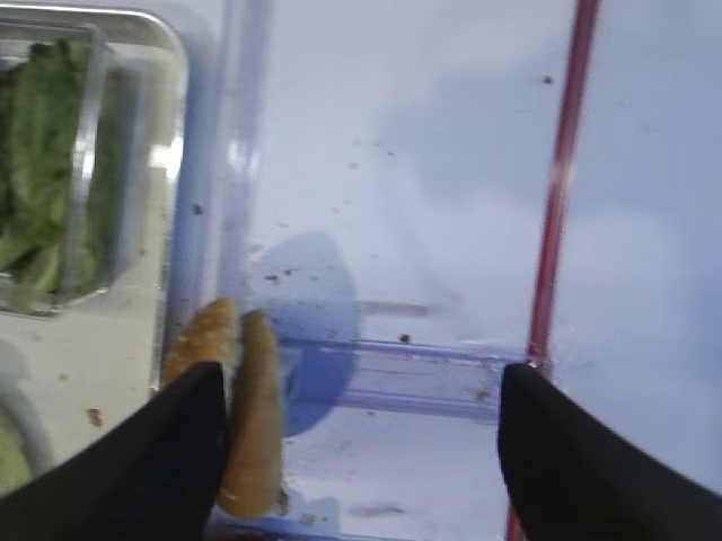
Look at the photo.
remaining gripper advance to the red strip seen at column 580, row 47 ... 20.0 cm.
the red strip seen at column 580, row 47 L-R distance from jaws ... Right by 11.1 cm.
